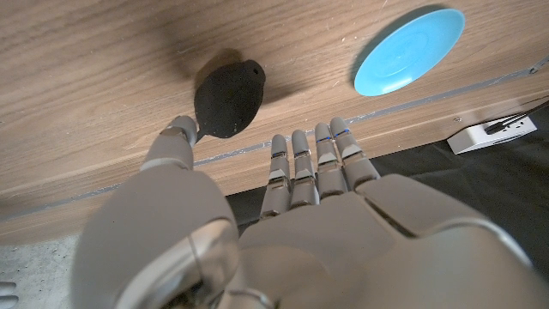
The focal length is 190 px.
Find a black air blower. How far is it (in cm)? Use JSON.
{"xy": [227, 99], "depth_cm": 14.6}
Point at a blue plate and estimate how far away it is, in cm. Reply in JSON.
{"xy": [410, 51], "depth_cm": 19.6}
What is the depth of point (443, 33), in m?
0.178
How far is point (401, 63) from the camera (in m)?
0.207
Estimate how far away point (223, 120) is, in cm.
15.5
